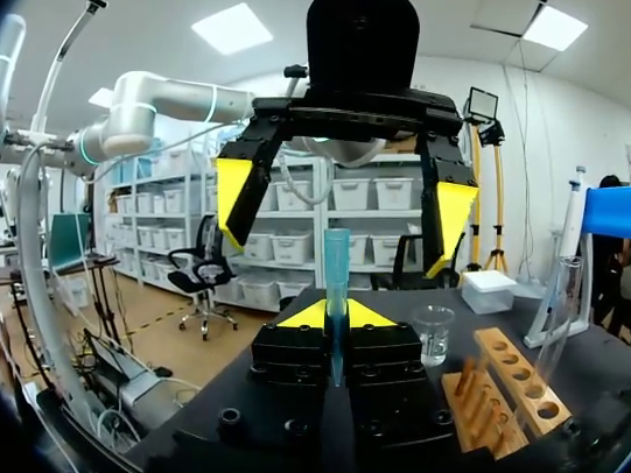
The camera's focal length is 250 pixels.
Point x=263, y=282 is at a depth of 2.13 m.
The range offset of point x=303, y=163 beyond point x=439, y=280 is 0.45 m.
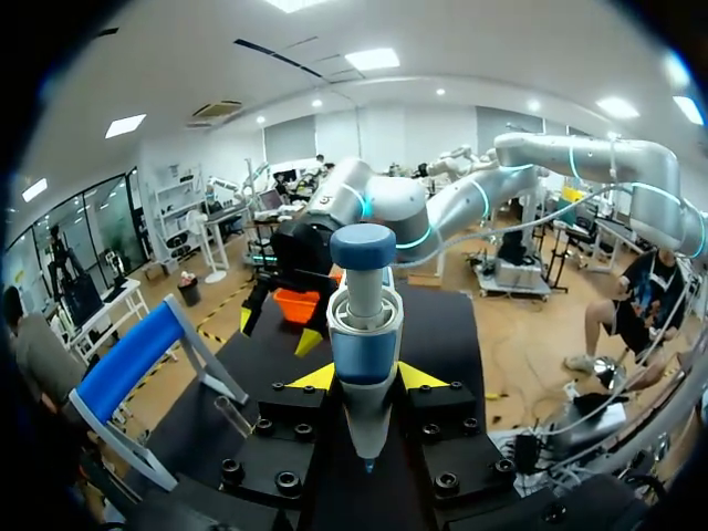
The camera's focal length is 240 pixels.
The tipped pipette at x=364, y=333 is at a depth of 0.08 m.
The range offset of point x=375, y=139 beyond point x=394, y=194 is 4.12 m.
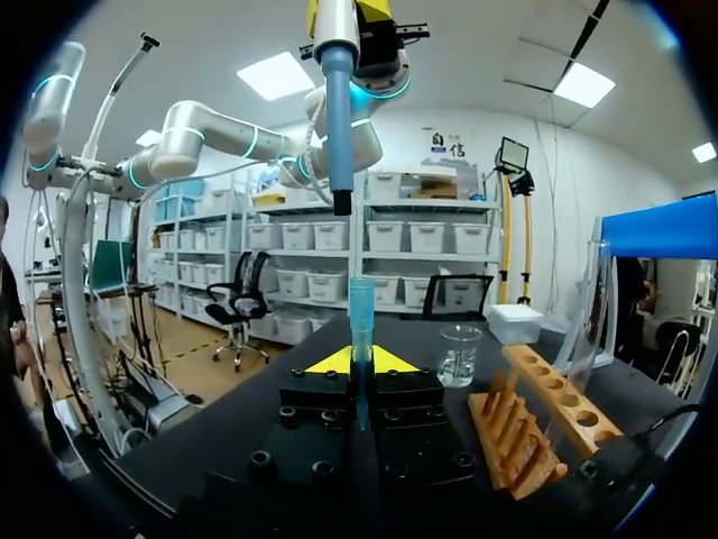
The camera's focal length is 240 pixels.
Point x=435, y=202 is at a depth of 1.72 m.
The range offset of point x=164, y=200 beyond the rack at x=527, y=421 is 2.49 m.
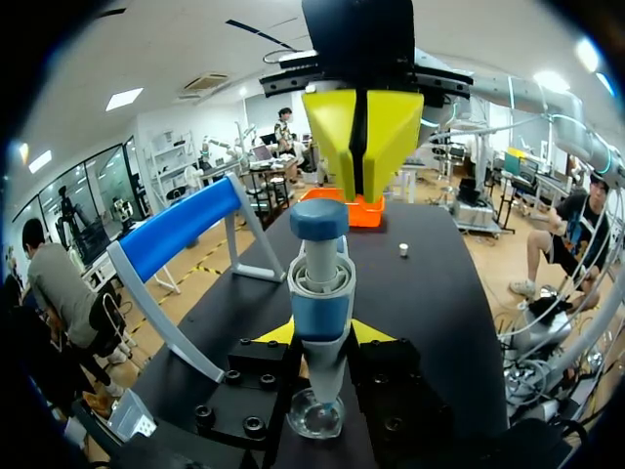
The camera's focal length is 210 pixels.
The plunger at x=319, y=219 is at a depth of 0.06 m.
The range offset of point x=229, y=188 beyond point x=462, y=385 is 0.16 m.
